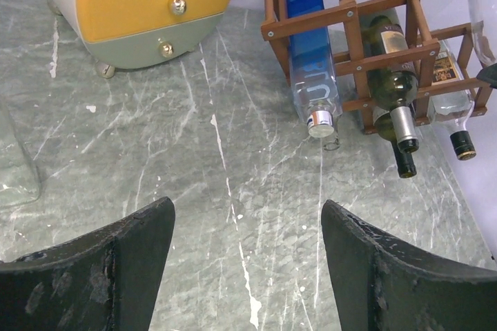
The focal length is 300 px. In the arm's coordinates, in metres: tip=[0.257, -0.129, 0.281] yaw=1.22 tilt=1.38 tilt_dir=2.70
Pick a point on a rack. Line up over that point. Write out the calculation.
Rack: at (355, 63)
Spot straight below the gripper: (159, 271)
Offset right in the picture ≈ 0.219 m
Offset up in the picture ≈ 0.300 m
Picture right, in the arm's axes = (cos(yaw), sin(yaw)) = (cos(1.22), sin(1.22)) = (0.344, 0.939)
Picture up, in the arm's axes = (-sin(yaw), cos(yaw)) = (-0.939, 0.344)
Move = offset right × picture right + offset up × picture up = 0.219 × (0.344, 0.939) + 0.300 × (-0.939, 0.344) = (-0.206, 0.309) m
New position = tip + move = (0.257, -0.129) + (-0.206, 0.309) = (0.051, 0.180) m
Length of the move = √((-0.206)² + 0.309²) = 0.371 m
Lined up before the move (within 0.02 m)? 0.371 ≥ 0.02, so no
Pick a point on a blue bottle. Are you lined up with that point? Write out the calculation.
Blue bottle: at (310, 69)
Spot straight below the gripper: (159, 271)
Offset right in the picture ≈ 0.132 m
Offset up in the picture ≈ 0.246 m
Picture right, in the arm's axes = (cos(yaw), sin(yaw)) = (cos(1.22), sin(1.22)) = (0.344, 0.939)
Picture up, in the arm's axes = (-sin(yaw), cos(yaw)) = (-0.939, 0.344)
Move = offset right × picture right + offset up × picture up = 0.132 × (0.344, 0.939) + 0.246 × (-0.939, 0.344) = (-0.186, 0.209) m
New position = tip + move = (0.257, -0.129) + (-0.186, 0.209) = (0.071, 0.080) m
Length of the move = √((-0.186)² + 0.209²) = 0.280 m
Lined up (within 0.02 m)? 0.280 ≥ 0.02, so no
